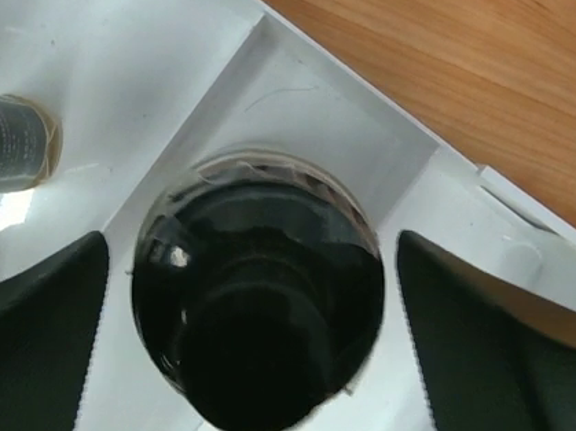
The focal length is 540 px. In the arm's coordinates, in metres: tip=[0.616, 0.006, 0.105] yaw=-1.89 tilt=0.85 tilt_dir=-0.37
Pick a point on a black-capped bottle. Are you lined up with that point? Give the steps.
Black-capped bottle: pixel (259, 294)
Going straight down, the gripper lands at: (254, 244)
Error right in the picture ≈ -0.002 m
Error up in the picture ≈ 0.003 m
Picture right, in the arm's axes = (cos(yaw), sin(yaw)) = (cos(-1.89), sin(-1.89)) = (-0.314, -0.949)
Picture up, in the arm's axes = (-sin(yaw), cos(yaw)) = (0.949, -0.314)
Move = error right × picture right + error up × picture up = -0.002 × (-0.314, -0.949) + 0.003 × (0.949, -0.314) = (0.003, 0.001) m
Target = tip + move = (0.616, 0.006) + (0.003, 0.001) = (0.619, 0.007) m
Length of the move = √(0.003² + 0.001²) = 0.003 m
Lined up (within 0.02 m)? 0.003 < 0.02, so yes
